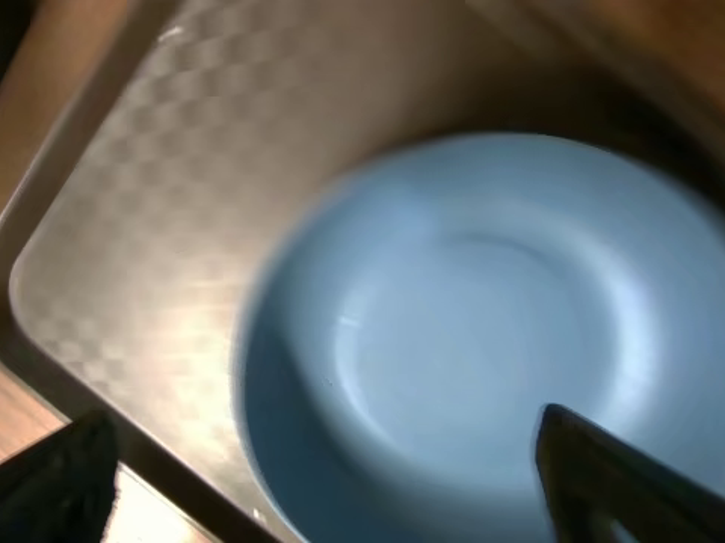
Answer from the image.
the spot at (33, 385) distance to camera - 25 cm
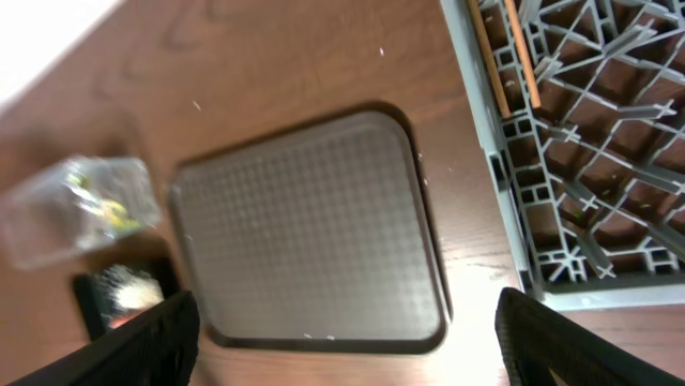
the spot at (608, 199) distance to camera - 31 cm
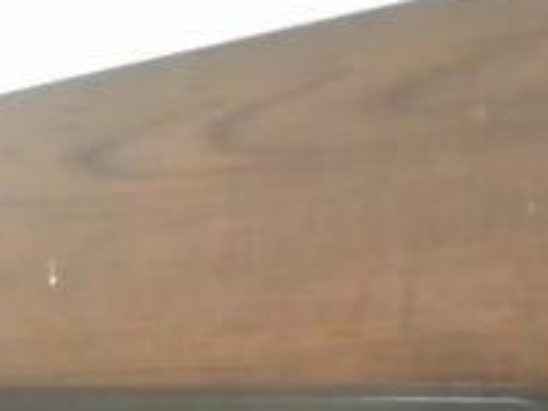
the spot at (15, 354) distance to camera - 45 cm
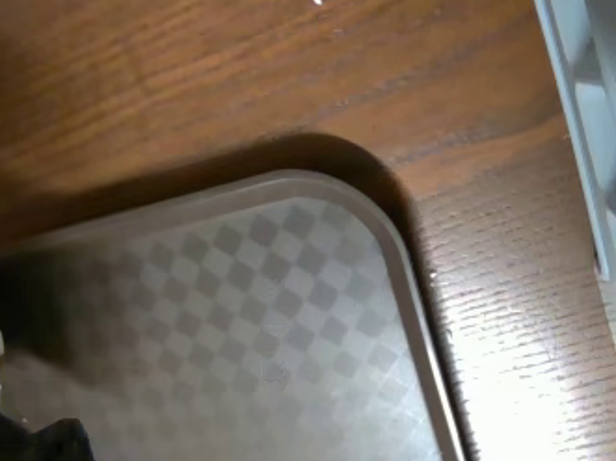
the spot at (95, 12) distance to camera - 27 cm
